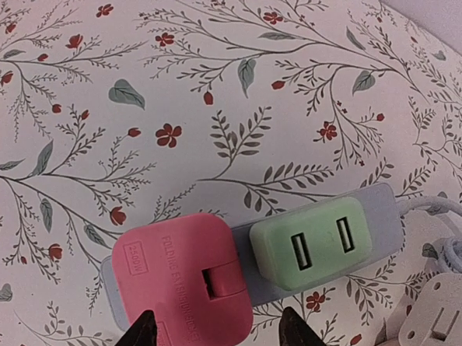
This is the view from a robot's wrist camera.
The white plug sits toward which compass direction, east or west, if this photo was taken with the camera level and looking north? East
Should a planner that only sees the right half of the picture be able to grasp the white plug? Yes
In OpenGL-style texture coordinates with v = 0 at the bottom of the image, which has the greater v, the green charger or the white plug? The green charger
